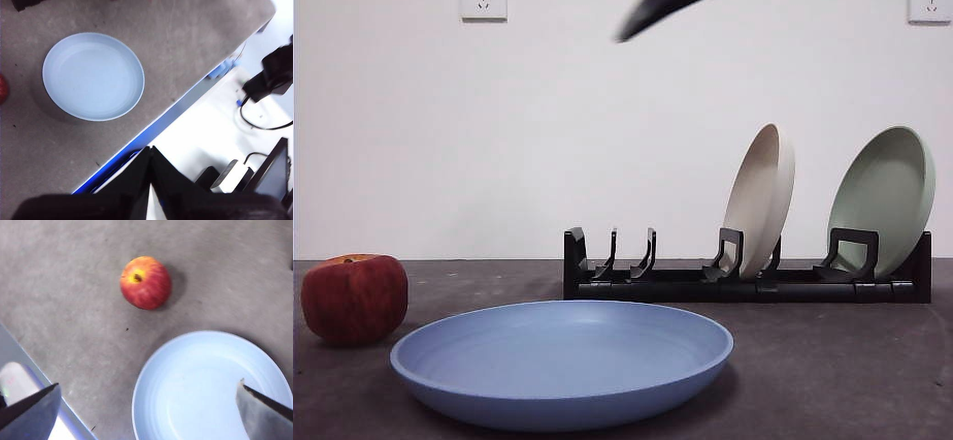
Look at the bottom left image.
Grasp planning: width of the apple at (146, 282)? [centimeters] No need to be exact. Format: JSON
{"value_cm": 7}
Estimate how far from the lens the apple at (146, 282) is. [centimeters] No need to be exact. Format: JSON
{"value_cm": 34}
